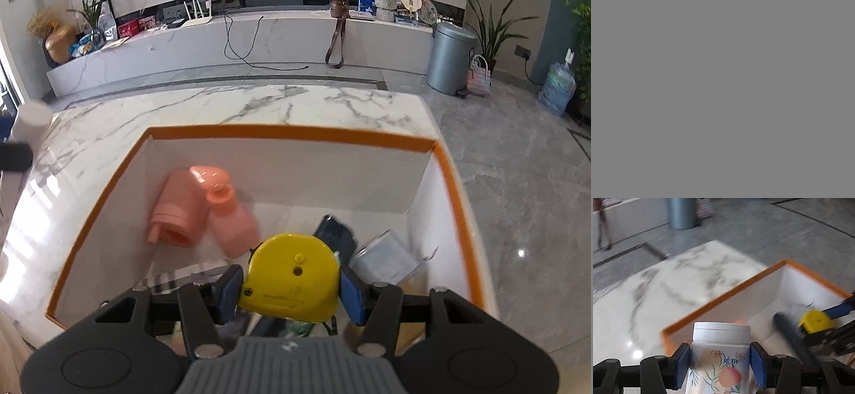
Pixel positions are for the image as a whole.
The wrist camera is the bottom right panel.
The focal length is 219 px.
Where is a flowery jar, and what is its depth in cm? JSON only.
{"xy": [717, 363], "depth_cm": 13.3}
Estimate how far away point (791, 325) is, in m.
0.358
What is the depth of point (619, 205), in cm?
142.8
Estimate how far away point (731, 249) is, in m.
0.675
